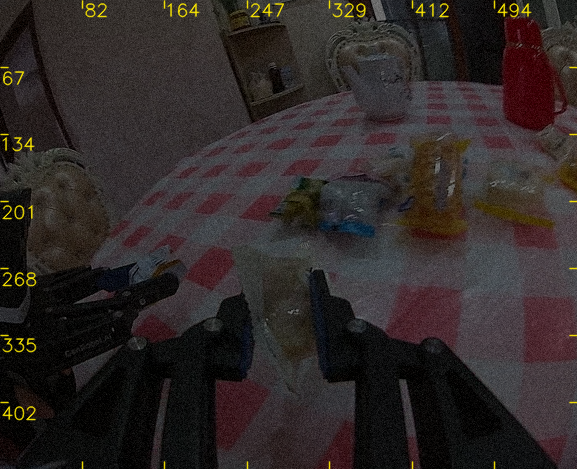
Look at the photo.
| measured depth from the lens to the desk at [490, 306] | 5.3 inches |
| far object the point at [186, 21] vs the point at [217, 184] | The point at [186, 21] |
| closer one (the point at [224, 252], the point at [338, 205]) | The point at [338, 205] |
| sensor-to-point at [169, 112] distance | 37.7 inches |
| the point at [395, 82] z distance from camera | 15.9 inches |
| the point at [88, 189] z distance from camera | 28.8 inches |
